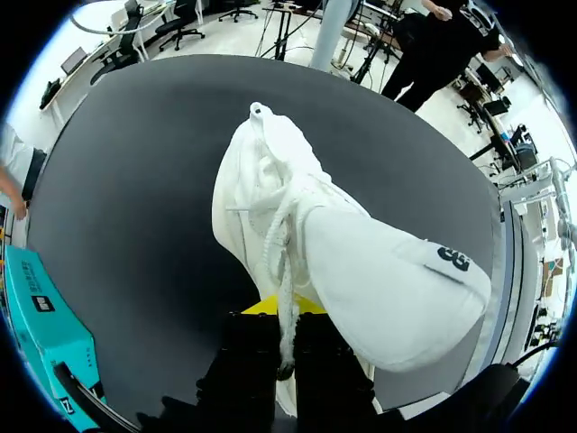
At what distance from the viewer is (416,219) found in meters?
0.275

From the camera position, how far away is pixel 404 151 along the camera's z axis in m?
0.308

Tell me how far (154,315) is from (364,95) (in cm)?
56.8

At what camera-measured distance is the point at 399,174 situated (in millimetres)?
292

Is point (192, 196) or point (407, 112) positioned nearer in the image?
point (192, 196)

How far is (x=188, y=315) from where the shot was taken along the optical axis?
0.205m

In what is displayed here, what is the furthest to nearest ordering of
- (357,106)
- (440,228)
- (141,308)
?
(357,106)
(440,228)
(141,308)

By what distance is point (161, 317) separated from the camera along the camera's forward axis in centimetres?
19.8

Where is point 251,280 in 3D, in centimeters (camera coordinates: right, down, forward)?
(-4.3, 7.4, 22.5)

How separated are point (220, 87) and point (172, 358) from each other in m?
0.478

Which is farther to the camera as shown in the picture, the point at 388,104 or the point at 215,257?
the point at 388,104

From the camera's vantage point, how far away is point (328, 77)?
0.334 meters

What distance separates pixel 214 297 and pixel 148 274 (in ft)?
0.346

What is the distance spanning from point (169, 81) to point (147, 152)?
219 mm

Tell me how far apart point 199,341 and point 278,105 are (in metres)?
0.391

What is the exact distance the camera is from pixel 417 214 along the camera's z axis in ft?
0.913

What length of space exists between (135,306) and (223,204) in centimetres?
23.2

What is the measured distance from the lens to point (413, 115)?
34.7 cm

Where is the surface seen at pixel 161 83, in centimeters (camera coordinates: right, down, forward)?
(-30.0, -33.2, 29.2)

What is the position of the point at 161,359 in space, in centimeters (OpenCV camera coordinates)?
(-18.5, 20.5, 17.9)

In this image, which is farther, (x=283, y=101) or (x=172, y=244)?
(x=283, y=101)

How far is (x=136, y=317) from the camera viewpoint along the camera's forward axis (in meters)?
0.190

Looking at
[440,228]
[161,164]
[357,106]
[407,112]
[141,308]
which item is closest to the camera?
[141,308]
